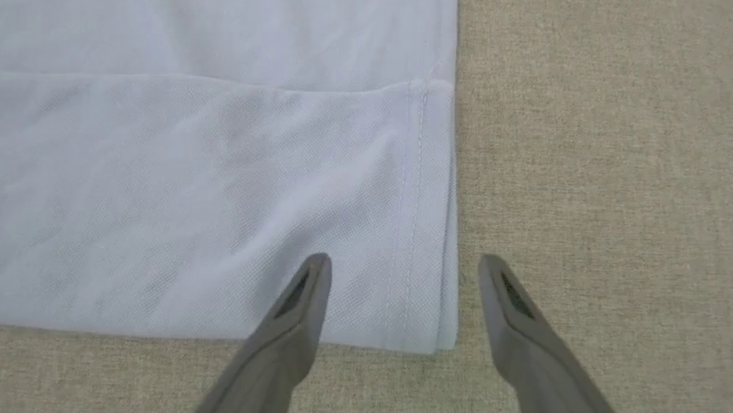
From the viewpoint of this shot, is the spot at pixel [233, 310] under 18 centimetres away?
yep
Is the spot at pixel [478, 84] set back farther from the camera than the spot at pixel [628, 282]?
yep
Determine whether the spot at pixel [469, 290] is located at a distance greater than 10 centimetres from the camera.
yep
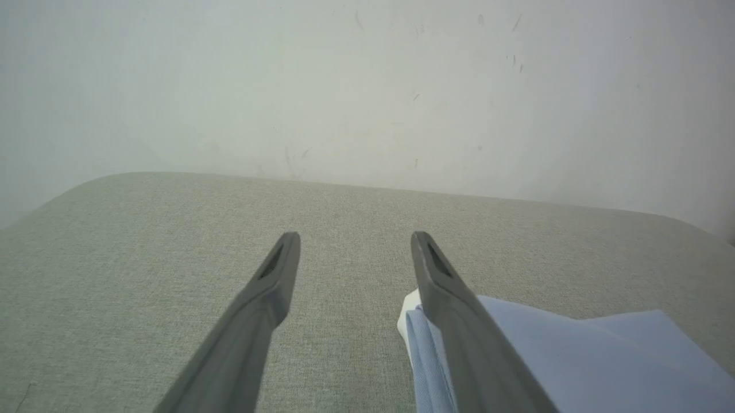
From the viewpoint of this shot, is the spot at pixel [521, 231] under 60 centimetres away?
yep
Is the spot at pixel [160, 297] set back farther from the camera than the spot at pixel [96, 355]?
yep
Determine whether the spot at pixel [107, 362] is located at a distance greater than 10 centimetres from the camera.
yep
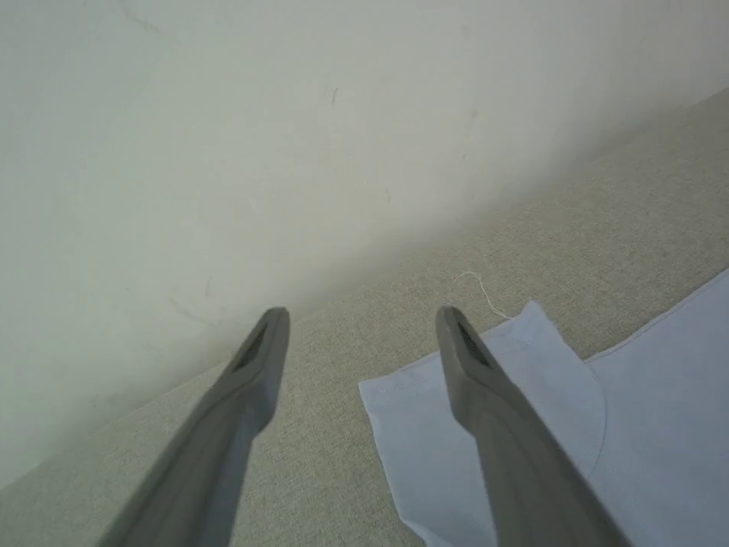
From the viewpoint of this shot, is the spot at pixel [722, 194] under 15 centimetres away?
nope
Is the spot at pixel [257, 472] set back farther from the camera than the spot at pixel [232, 236]?
nope
Determine whether the spot at pixel [108, 265] is located at a distance greater than 30 centimetres from the camera.
yep
